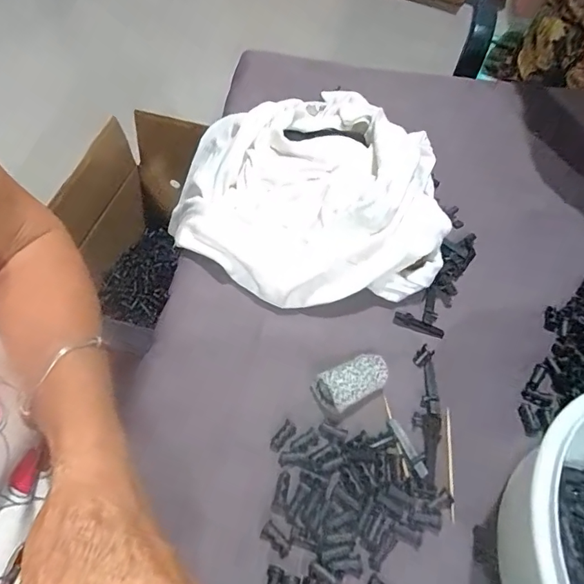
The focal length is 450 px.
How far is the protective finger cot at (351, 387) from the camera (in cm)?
28.1
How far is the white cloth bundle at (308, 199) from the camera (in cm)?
36.6
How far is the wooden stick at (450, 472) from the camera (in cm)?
25.7
